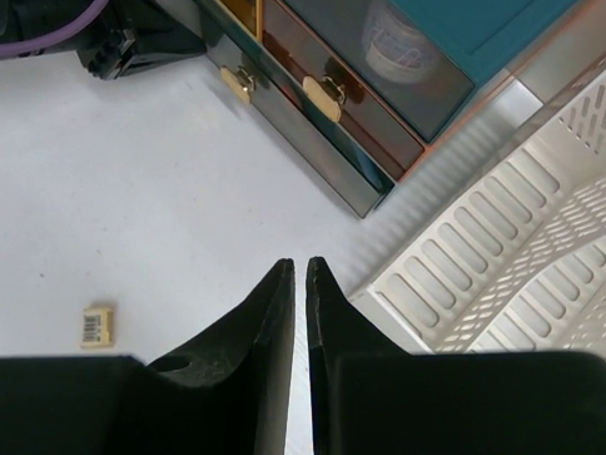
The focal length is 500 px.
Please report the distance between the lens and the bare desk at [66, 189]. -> About 444 mm
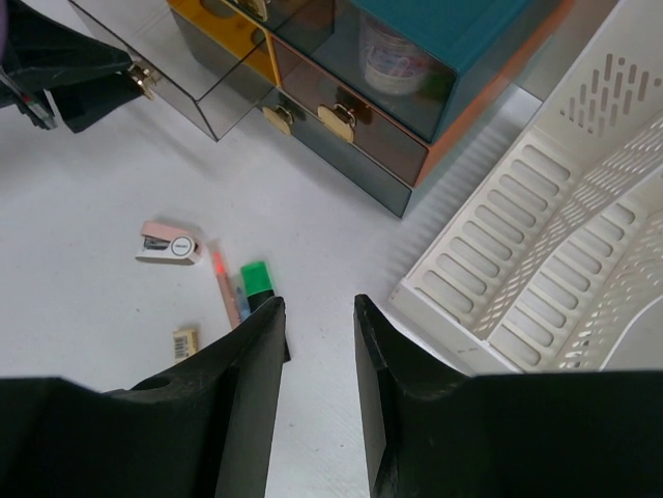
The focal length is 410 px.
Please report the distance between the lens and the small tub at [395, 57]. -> About 248 mm
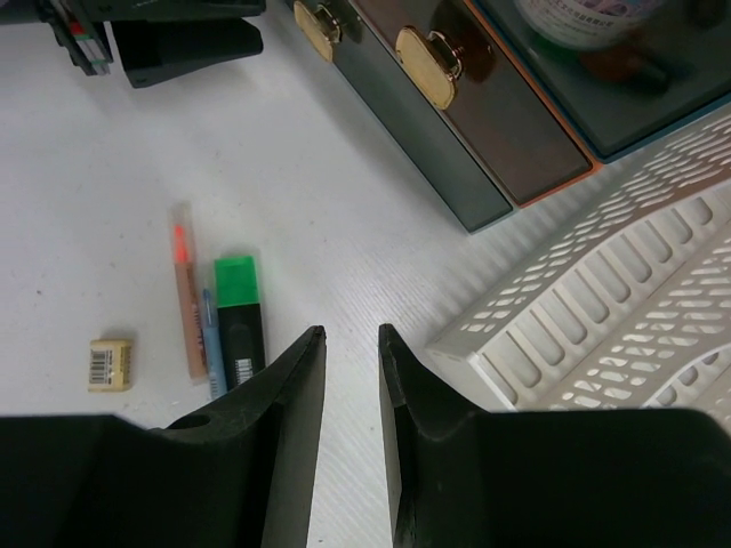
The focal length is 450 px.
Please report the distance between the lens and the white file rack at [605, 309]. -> About 331 mm
